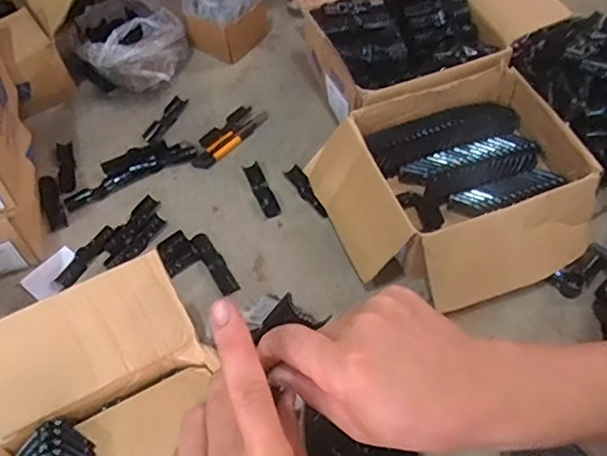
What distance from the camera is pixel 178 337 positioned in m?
0.751

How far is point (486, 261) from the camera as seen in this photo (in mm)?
853

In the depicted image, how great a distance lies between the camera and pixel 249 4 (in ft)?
4.227

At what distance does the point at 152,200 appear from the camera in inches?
41.27

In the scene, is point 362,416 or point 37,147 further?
point 37,147

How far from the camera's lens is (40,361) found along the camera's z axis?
2.318ft

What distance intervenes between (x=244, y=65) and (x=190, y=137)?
0.239 metres

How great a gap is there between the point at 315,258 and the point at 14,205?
481mm

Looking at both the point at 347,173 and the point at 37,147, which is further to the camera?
the point at 37,147

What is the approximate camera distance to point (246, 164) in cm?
107.9

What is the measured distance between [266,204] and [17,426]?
20.45 inches

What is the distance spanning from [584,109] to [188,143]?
733 mm

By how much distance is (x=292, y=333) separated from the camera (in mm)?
333

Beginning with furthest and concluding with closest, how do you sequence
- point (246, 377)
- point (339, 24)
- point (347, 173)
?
1. point (339, 24)
2. point (347, 173)
3. point (246, 377)

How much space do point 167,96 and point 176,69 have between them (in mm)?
73

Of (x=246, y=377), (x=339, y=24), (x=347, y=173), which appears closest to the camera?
(x=246, y=377)

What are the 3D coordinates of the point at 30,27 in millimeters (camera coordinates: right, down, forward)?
(-557, -407, 1176)

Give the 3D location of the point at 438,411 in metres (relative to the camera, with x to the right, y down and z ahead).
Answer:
(0.072, 0.098, 0.308)

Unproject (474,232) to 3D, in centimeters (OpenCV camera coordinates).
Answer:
(24.5, 0.7, 82.8)

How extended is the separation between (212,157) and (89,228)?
0.843ft

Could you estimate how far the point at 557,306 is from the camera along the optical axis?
0.896m

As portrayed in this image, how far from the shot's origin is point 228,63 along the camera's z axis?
4.194 ft

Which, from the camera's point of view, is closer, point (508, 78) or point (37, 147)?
point (508, 78)
